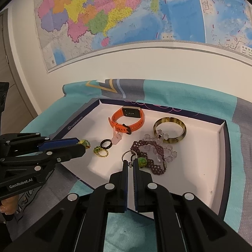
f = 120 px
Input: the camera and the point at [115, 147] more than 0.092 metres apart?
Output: Yep.
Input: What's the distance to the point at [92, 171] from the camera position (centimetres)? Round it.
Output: About 17 centimetres.
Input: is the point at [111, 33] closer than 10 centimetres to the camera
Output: Nope.
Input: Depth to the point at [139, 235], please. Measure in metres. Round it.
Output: About 0.09 metres.
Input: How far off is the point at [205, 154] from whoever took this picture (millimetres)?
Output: About 152 millimetres.
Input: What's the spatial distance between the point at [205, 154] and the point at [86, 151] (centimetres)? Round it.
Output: About 20 centimetres.
